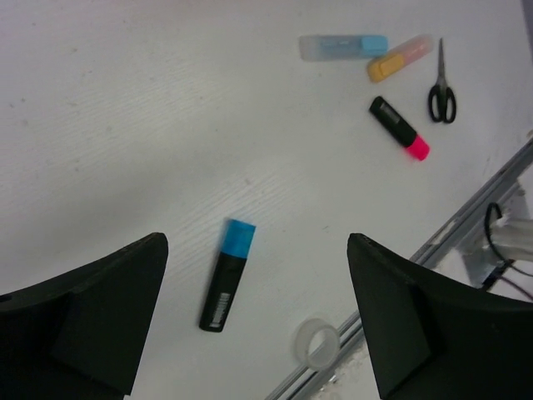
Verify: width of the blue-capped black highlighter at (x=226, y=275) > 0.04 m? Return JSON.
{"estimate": false}
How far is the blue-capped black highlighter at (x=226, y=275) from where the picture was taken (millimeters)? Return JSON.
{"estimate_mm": 296}
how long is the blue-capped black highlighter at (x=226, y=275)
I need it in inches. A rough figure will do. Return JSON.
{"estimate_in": 4}
